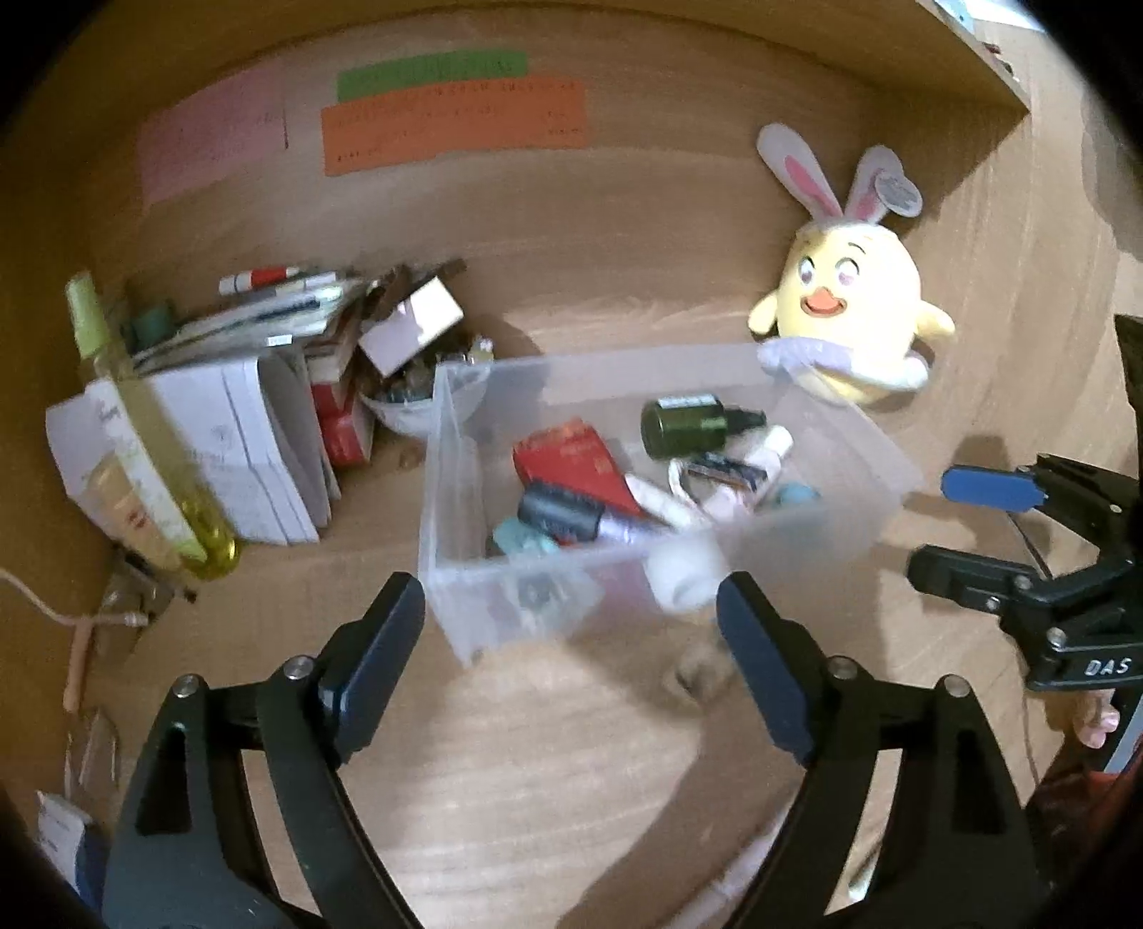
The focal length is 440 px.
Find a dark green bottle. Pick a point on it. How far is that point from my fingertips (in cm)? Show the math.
Where the fingertips would meet: pixel (570, 577), depth ~ 13.1 cm
Dark green bottle: pixel (676, 427), depth ~ 28.4 cm
Forward = object depth - fingertip depth = 28.4 - 13.1 = 15.3 cm
Right of the fingertips ~ 7.0 cm
Down from the fingertips ~ -5.8 cm
Total distance = sqrt(forward**2 + right**2 + down**2) = sqrt(15.3**2 + 7.0**2 + (-5.8)**2) = 17.8 cm
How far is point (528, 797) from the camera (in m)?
0.147
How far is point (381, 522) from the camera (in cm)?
27.0
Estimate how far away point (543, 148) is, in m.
0.284
